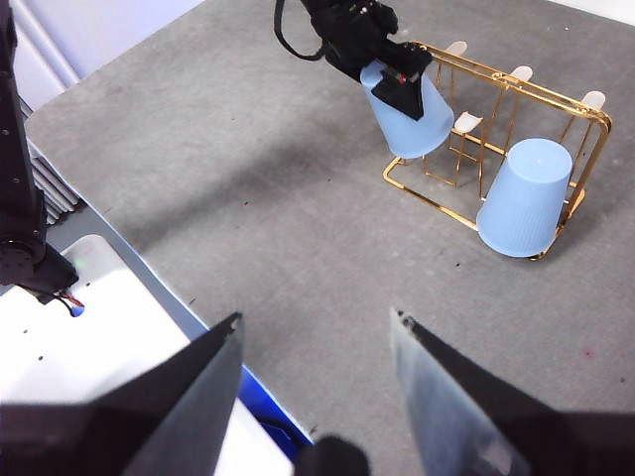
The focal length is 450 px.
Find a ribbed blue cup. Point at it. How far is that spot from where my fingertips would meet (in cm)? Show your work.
Where the fingertips would meet: pixel (329, 343), depth: about 12.3 cm
Ribbed blue cup: pixel (517, 220), depth: about 44.6 cm
Forward = object depth - fingertip depth = 44.6 - 12.3 = 32.3 cm
Right of the fingertips: about 19.0 cm
Down from the fingertips: about -4.5 cm
Distance = sqrt(forward^2 + right^2 + down^2) = sqrt(32.3^2 + 19.0^2 + (-4.5)^2) = 37.7 cm
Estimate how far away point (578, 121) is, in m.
0.62
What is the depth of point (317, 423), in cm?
46.3
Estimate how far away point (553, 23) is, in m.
0.74
